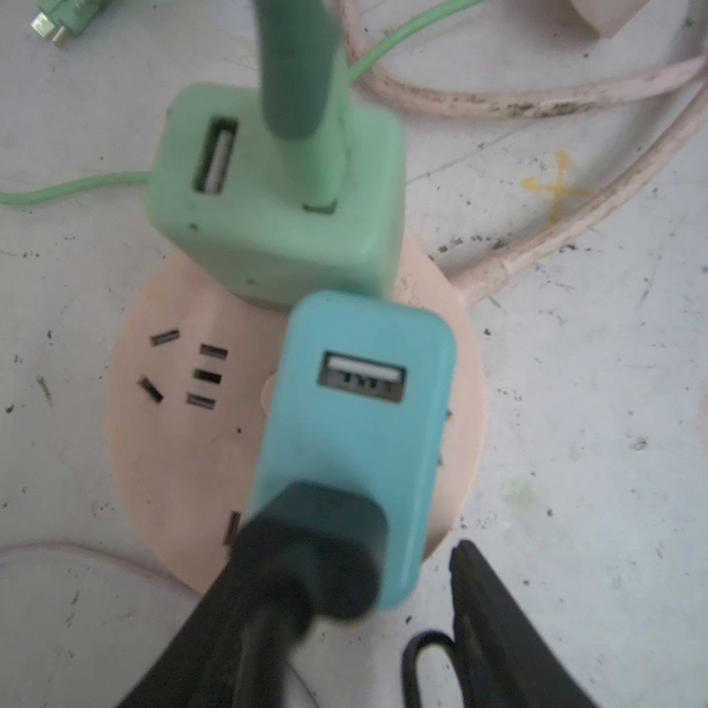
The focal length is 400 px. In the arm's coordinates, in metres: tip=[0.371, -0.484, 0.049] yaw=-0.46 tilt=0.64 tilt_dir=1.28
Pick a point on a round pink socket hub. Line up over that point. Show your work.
Round pink socket hub: at (186, 441)
Spot straight below the gripper: (368, 532)
Error right in the image ≈ -0.047 m
Error up in the image ≈ 0.028 m
Image right, in the arm's axes = (cos(yaw), sin(yaw)) = (cos(-0.46), sin(-0.46)) = (0.896, -0.444)
Image up, in the arm's axes = (-sin(yaw), cos(yaw)) = (0.444, 0.896)
Move = error right × image right + error up × image up = -0.047 × (0.896, -0.444) + 0.028 × (0.444, 0.896) = (-0.030, 0.046) m
New position = tip + move = (0.371, -0.484) + (-0.030, 0.046) = (0.341, -0.438) m
Length of the move = √((-0.030)² + 0.046²) = 0.055 m
Lined up before moving (within 0.02 m)? 0.055 ≥ 0.02, so no
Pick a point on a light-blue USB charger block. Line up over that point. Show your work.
Light-blue USB charger block: at (358, 429)
Spot straight below the gripper: (368, 532)
Error right in the image ≈ 0.005 m, after correcting for the viewing angle (in raw pixels, the point is left of the landing spot)
Error up in the image ≈ 0.032 m
Image right, in the arm's axes = (cos(yaw), sin(yaw)) = (cos(-0.46), sin(-0.46)) = (0.896, -0.444)
Image up, in the arm's axes = (-sin(yaw), cos(yaw)) = (0.444, 0.896)
Move = error right × image right + error up × image up = 0.005 × (0.896, -0.444) + 0.032 × (0.444, 0.896) = (0.019, 0.026) m
New position = tip + move = (0.371, -0.484) + (0.019, 0.026) = (0.390, -0.458) m
Length of the move = √(0.019² + 0.026²) = 0.032 m
Lined up before moving (within 0.02 m)? 0.032 ≥ 0.02, so no
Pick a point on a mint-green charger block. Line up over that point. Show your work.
Mint-green charger block: at (271, 202)
Spot straight below the gripper: (368, 532)
Error right in the image ≈ -0.007 m
Error up in the image ≈ 0.064 m
Image right, in the arm's axes = (cos(yaw), sin(yaw)) = (cos(-0.46), sin(-0.46)) = (0.896, -0.444)
Image up, in the arm's axes = (-sin(yaw), cos(yaw)) = (0.444, 0.896)
Move = error right × image right + error up × image up = -0.007 × (0.896, -0.444) + 0.064 × (0.444, 0.896) = (0.022, 0.060) m
New position = tip + move = (0.371, -0.484) + (0.022, 0.060) = (0.393, -0.424) m
Length of the move = √(0.022² + 0.060²) = 0.064 m
Lined up before moving (within 0.02 m)? 0.064 ≥ 0.02, so no
